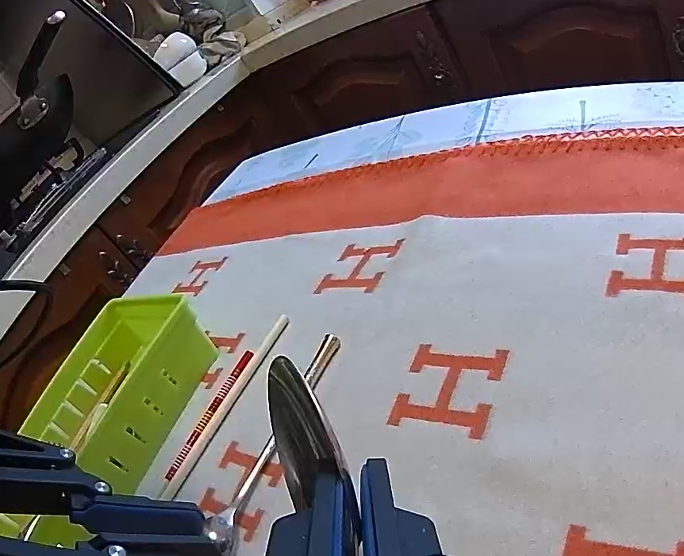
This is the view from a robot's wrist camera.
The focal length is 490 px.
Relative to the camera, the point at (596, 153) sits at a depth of 281 mm.
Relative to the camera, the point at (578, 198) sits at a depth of 257 mm.
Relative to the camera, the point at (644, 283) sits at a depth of 193 mm.
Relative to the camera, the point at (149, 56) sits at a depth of 752 mm.
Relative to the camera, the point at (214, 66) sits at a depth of 906 mm.
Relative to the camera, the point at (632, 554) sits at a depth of 117 mm.
